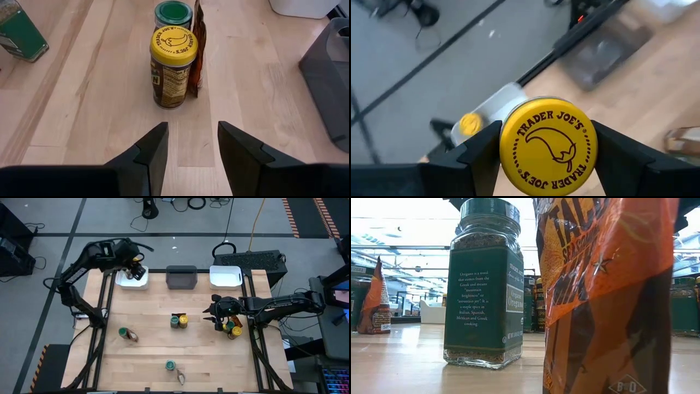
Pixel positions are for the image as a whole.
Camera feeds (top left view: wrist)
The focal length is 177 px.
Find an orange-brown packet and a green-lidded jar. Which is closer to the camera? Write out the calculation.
Orange-brown packet: at (197, 49), depth ≈ 18.0 cm
Green-lidded jar: at (173, 14), depth ≈ 20.3 cm
Compare the depths: 18.0 < 20.3
Answer: orange-brown packet
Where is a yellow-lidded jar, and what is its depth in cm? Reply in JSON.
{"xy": [173, 65], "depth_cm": 17.4}
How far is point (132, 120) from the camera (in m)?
0.244
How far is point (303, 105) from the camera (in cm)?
27.8
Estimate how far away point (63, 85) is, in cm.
26.3
